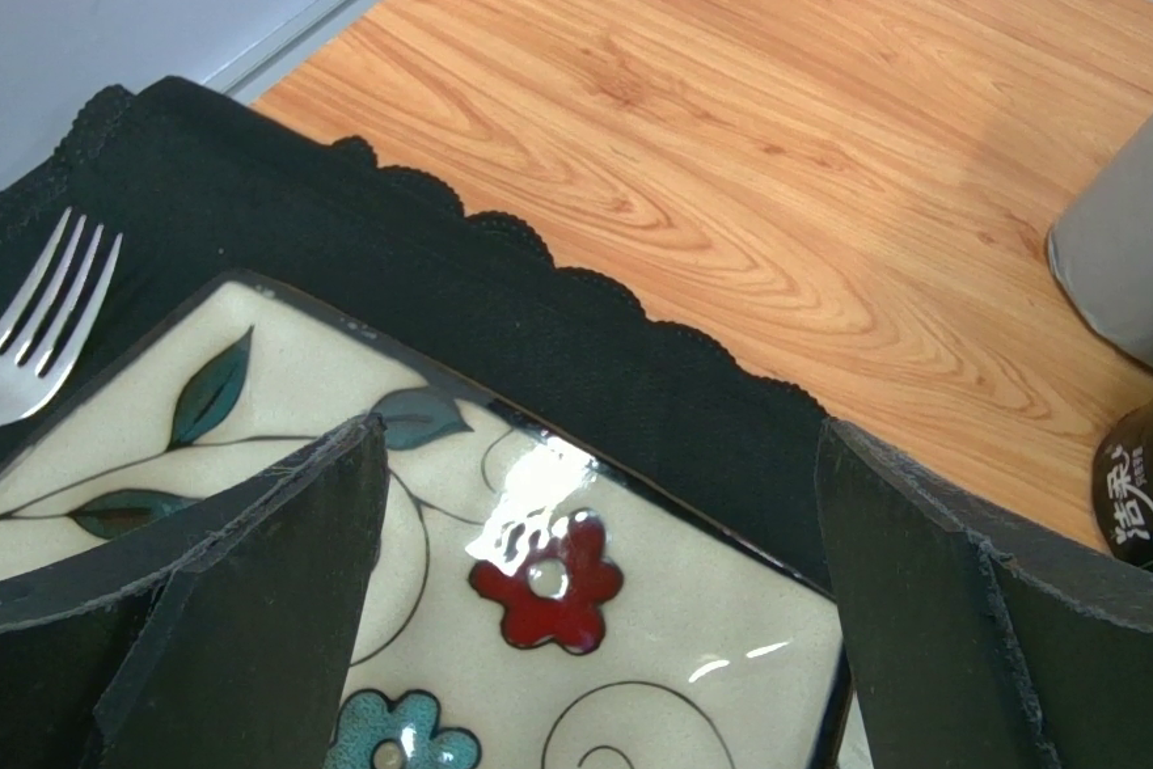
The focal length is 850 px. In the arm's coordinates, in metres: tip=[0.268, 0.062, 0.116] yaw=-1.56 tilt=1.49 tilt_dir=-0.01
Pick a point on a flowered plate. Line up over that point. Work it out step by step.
Flowered plate: pixel (596, 656)
Going straight down, the gripper lands at: (537, 602)
Offset right in the picture: about 0.016 m
Offset up in the picture: about -0.013 m
Picture right, in the arm's axes = (cos(yaw), sin(yaw)) = (cos(-1.56), sin(-1.56)) = (0.011, -1.000)
Picture up, in the arm's axes = (-sin(yaw), cos(yaw)) = (1.000, 0.011)
Move = offset right * picture right + offset up * picture up = 0.016 * (0.011, -1.000) + (-0.013) * (1.000, 0.011) = (-0.013, -0.016) m
Goal = tip + move = (0.268, 0.062) + (-0.013, -0.016) = (0.255, 0.046) m
Length of the move = sqrt((-0.013)^2 + (-0.016)^2) = 0.021 m
Already lined up (within 0.02 m)? 0.021 >= 0.02, so no
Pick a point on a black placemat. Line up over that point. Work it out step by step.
Black placemat: pixel (223, 191)
Going straight down, the gripper lands at: (537, 602)
Offset right in the picture: about -0.110 m
Offset up in the picture: about 0.125 m
Picture right, in the arm's axes = (cos(yaw), sin(yaw)) = (cos(-1.56), sin(-1.56)) = (0.011, -1.000)
Picture up, in the arm's axes = (-sin(yaw), cos(yaw)) = (1.000, 0.011)
Move = offset right * picture right + offset up * picture up = -0.110 * (0.011, -1.000) + 0.125 * (1.000, 0.011) = (0.124, 0.111) m
Goal = tip + move = (0.268, 0.062) + (0.124, 0.111) = (0.392, 0.173) m
Length of the move = sqrt(0.124^2 + 0.111^2) = 0.166 m
Already lined up (within 0.02 m)? 0.166 >= 0.02, so no
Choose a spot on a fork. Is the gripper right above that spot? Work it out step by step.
Fork: pixel (13, 375)
Going straight down, the gripper lands at: (537, 602)
Offset right in the picture: about -0.151 m
Offset up in the picture: about 0.056 m
Picture right, in the arm's axes = (cos(yaw), sin(yaw)) = (cos(-1.56), sin(-1.56)) = (0.011, -1.000)
Picture up, in the arm's axes = (-sin(yaw), cos(yaw)) = (1.000, 0.011)
Move = offset right * picture right + offset up * picture up = -0.151 * (0.011, -1.000) + 0.056 * (1.000, 0.011) = (0.054, 0.152) m
Goal = tip + move = (0.268, 0.062) + (0.054, 0.152) = (0.322, 0.214) m
Length of the move = sqrt(0.054^2 + 0.152^2) = 0.161 m
Lined up (within 0.02 m)? 0.161 >= 0.02, so no
